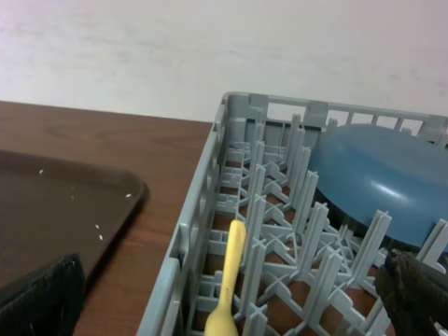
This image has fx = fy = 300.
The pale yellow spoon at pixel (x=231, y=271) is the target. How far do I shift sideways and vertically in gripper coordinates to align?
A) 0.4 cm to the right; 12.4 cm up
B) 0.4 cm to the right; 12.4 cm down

B

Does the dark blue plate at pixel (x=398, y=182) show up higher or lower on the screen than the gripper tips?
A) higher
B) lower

A

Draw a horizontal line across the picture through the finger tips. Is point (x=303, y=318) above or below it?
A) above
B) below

B

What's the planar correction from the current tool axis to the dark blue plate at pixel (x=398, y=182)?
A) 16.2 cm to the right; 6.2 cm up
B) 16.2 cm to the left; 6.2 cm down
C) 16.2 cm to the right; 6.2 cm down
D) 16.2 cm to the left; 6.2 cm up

C

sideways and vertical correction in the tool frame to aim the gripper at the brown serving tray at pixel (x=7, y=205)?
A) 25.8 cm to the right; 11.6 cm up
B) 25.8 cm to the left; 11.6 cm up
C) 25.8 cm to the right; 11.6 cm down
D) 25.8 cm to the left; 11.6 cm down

D

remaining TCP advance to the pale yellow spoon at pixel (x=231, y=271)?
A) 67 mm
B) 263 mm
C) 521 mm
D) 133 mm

D

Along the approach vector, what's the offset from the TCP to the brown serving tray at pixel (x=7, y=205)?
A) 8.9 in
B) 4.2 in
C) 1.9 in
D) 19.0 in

A

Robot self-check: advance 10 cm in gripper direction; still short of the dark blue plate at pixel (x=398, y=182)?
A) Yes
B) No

A

